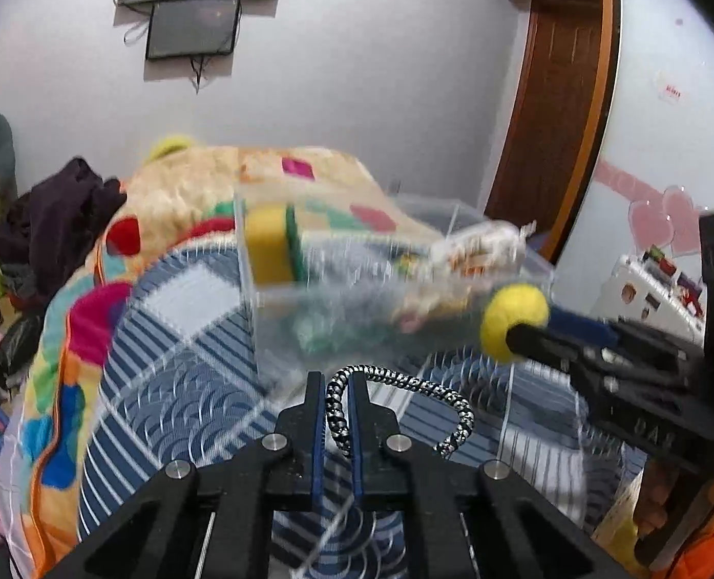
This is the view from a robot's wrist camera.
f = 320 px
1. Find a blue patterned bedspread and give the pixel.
(174, 396)
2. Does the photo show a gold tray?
Nope.
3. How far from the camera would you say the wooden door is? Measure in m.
1.422
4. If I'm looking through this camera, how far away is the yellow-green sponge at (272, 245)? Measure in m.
0.171
